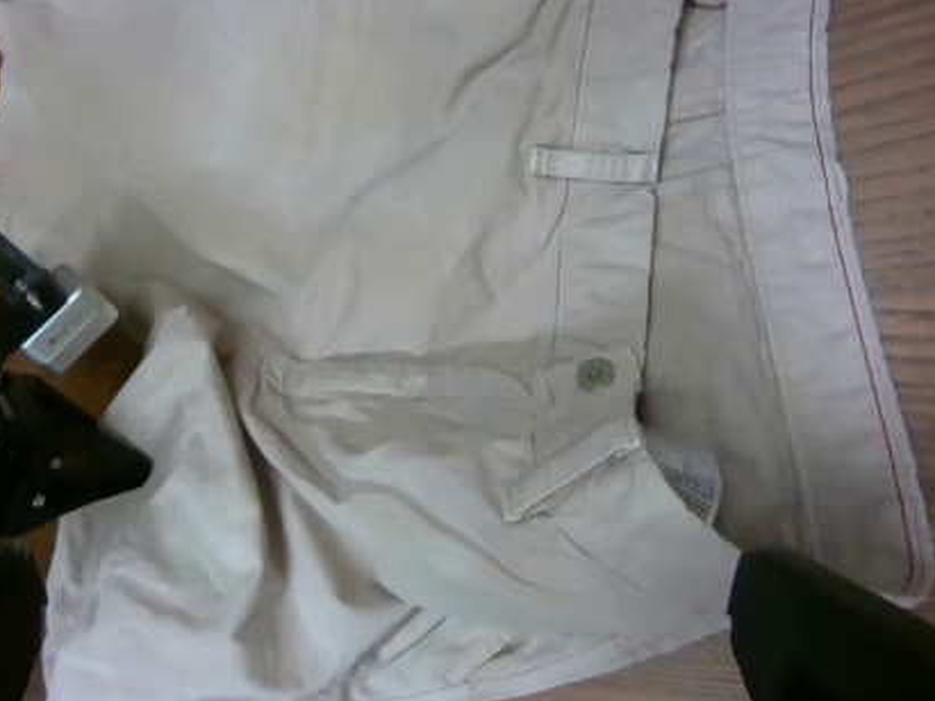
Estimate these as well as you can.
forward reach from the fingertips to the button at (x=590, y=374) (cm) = 21.8
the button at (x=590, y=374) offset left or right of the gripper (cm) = 9.0 to the right
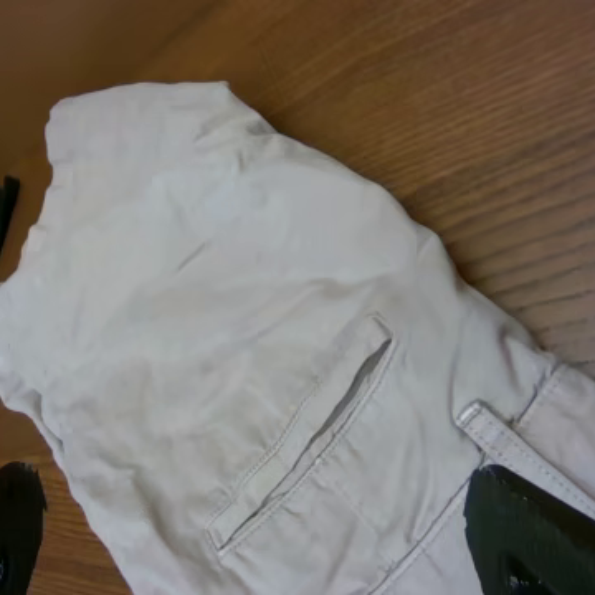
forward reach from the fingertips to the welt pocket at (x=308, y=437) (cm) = 12.6
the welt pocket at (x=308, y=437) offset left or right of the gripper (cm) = 2.5 to the right
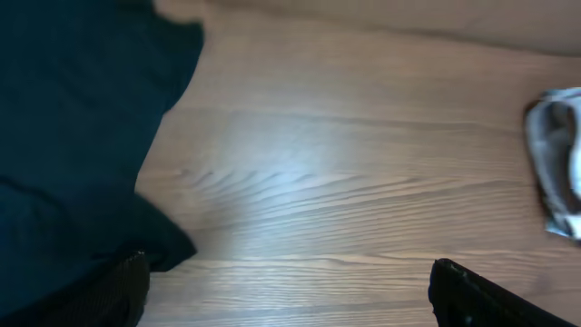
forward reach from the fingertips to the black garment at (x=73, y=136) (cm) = 26.6
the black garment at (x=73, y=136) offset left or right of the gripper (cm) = 26.9 to the left
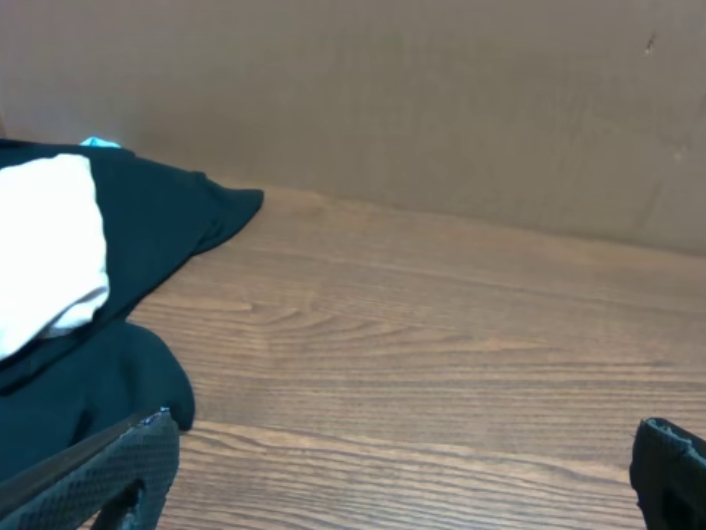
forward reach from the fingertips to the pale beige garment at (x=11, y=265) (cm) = 21.0
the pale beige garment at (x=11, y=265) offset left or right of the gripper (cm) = 26.4 to the left
